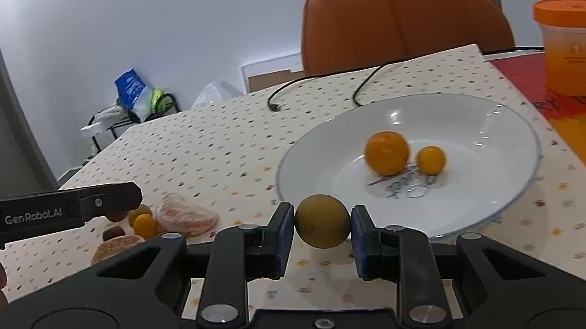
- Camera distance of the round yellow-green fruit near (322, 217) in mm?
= 132
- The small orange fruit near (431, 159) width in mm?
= 25
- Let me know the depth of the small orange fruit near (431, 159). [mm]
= 278
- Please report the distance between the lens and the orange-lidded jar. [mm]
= 325
